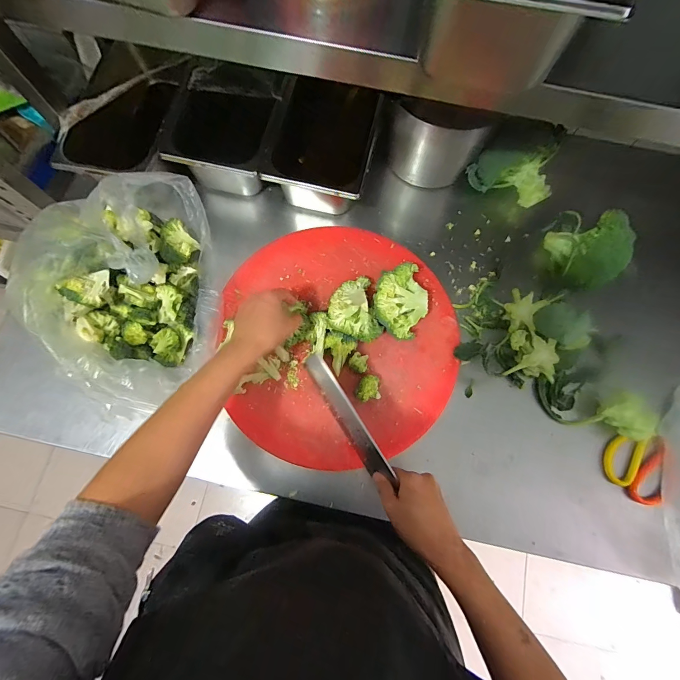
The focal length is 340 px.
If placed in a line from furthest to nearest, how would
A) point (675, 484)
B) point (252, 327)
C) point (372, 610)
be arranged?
point (675, 484) > point (252, 327) > point (372, 610)

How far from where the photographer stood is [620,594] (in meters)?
1.278

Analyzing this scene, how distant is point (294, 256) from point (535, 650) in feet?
1.875

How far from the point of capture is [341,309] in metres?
0.526

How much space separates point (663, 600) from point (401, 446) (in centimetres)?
138.7

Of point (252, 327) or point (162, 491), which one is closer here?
point (162, 491)

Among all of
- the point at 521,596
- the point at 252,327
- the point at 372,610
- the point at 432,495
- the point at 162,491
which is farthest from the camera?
the point at 521,596

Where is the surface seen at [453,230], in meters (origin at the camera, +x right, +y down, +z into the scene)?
(0.211, -0.203, 0.628)

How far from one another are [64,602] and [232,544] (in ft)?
0.666

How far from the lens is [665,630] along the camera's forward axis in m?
1.155

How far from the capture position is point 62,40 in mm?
638

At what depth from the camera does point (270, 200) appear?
65.1 centimetres

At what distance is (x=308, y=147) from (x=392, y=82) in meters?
0.189

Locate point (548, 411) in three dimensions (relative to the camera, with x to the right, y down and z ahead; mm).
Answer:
(340, 117, 551)

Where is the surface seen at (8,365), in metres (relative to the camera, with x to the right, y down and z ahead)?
(-0.537, 0.041, 0.548)

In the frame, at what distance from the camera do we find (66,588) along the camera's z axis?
220 millimetres

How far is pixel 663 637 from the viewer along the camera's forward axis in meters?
1.164

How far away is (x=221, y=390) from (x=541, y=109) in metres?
0.763

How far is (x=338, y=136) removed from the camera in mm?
670

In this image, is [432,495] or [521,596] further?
[521,596]

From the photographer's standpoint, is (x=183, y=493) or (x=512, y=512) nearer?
(x=512, y=512)

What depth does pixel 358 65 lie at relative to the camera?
605 mm

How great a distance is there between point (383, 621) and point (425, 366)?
0.358m
